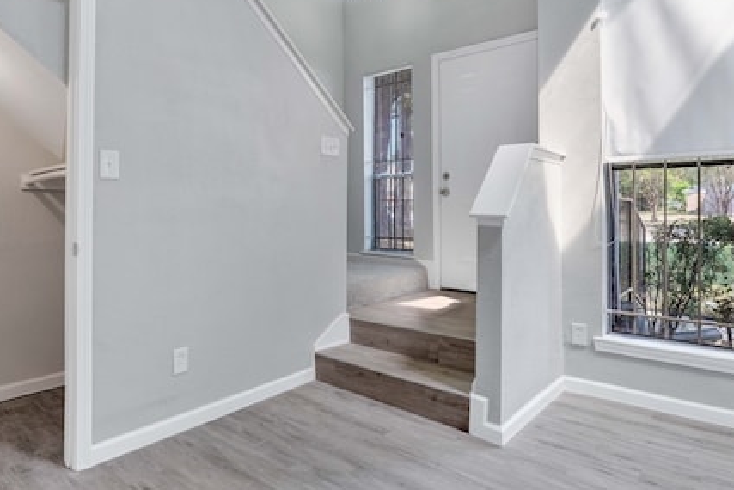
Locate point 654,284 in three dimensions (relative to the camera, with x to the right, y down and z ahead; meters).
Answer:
(1.54, 0.20, 2.86)

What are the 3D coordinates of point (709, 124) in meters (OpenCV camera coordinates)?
(1.63, -0.58, 2.49)

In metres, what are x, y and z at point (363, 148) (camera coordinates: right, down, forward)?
(-0.04, -0.95, 4.94)

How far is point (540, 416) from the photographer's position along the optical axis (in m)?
2.66

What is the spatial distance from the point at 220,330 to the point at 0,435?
109 centimetres

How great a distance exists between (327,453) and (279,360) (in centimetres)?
79

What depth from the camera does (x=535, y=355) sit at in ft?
8.84

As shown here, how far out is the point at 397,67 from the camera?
4.61m

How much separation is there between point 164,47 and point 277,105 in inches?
28.6

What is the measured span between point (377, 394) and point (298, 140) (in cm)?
150

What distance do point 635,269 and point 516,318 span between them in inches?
36.8

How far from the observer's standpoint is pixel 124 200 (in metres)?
2.16

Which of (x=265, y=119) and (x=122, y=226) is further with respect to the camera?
(x=265, y=119)

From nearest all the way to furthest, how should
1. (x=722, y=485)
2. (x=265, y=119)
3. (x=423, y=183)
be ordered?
(x=722, y=485) → (x=265, y=119) → (x=423, y=183)

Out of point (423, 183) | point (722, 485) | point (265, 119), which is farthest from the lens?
point (423, 183)

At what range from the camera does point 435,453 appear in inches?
90.3

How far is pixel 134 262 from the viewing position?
87.5 inches

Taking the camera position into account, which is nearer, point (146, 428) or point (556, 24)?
point (146, 428)

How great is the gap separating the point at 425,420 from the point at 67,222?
73.8 inches

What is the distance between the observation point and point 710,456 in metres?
2.28

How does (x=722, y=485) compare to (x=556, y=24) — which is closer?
(x=722, y=485)

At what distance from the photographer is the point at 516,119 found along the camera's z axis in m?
3.86

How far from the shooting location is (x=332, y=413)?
2696mm
